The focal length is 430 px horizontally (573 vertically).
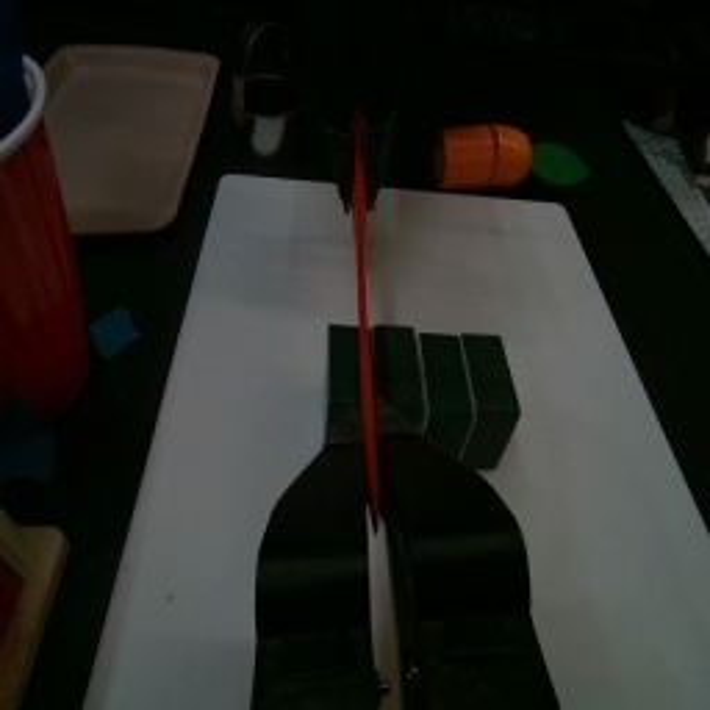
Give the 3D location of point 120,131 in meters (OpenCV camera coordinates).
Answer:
(-0.188, -0.135, 0.338)

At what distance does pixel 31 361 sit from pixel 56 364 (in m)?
0.012

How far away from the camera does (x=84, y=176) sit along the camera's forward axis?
30.2 cm

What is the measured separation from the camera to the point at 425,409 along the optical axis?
17.4 cm

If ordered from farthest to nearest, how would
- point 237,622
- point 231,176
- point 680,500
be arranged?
point 231,176 > point 680,500 > point 237,622

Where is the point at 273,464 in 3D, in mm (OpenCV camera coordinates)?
(-38, 37, 194)

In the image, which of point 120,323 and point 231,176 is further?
point 231,176

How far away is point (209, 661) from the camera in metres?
0.149

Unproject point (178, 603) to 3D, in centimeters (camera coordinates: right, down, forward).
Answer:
(-6.6, 6.9, 15.8)

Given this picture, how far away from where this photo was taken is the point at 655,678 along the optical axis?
15.7 centimetres

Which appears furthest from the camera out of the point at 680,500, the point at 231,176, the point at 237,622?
the point at 231,176

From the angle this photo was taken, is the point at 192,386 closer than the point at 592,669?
No

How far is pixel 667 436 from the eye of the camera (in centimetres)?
22.1

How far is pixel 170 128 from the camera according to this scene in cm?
34.6

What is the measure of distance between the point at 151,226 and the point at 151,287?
0.037 meters

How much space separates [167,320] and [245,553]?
0.386 feet

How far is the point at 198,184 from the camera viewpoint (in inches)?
12.38

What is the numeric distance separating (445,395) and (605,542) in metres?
0.088

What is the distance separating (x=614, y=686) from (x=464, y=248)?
0.205m

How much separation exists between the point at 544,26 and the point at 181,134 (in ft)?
1.409

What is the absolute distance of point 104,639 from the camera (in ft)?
0.491

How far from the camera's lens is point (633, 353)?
25.5 centimetres
